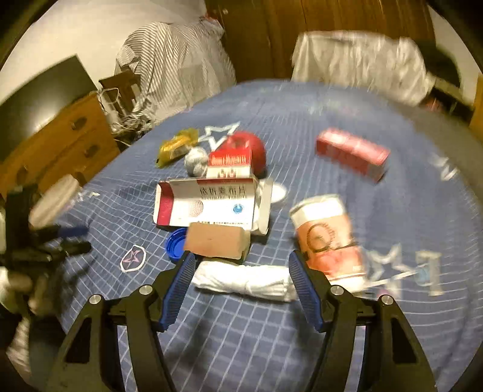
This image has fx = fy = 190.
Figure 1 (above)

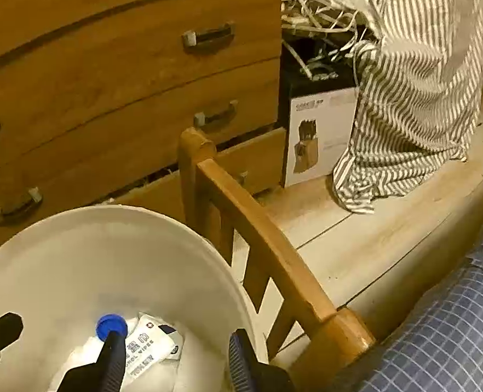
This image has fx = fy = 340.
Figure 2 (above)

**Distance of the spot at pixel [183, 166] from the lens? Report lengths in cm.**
Estimated at 32.8 centimeters.

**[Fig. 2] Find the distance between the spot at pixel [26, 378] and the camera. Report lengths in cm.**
About 25.3 centimeters.

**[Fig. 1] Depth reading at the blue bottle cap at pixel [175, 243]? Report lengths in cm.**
19.5 centimeters.

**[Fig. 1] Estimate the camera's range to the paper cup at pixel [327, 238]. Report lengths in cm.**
The depth is 14.3 centimeters.

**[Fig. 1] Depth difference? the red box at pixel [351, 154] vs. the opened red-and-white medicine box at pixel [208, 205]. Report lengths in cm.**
Around 4.8 centimeters deeper.

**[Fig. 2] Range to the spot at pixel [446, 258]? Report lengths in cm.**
Close to 86.6 centimeters.

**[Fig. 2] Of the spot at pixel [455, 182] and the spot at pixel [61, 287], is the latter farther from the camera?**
No.

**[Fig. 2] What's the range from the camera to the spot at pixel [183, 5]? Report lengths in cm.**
The depth is 49.1 centimeters.

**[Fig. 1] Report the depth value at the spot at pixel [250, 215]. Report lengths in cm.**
19.2 centimeters or so.

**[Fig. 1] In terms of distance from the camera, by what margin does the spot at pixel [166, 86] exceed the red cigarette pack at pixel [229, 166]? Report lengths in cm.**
by 89.5 centimeters

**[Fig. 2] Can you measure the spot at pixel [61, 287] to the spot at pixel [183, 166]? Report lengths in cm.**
I'd say 16.8 centimeters.

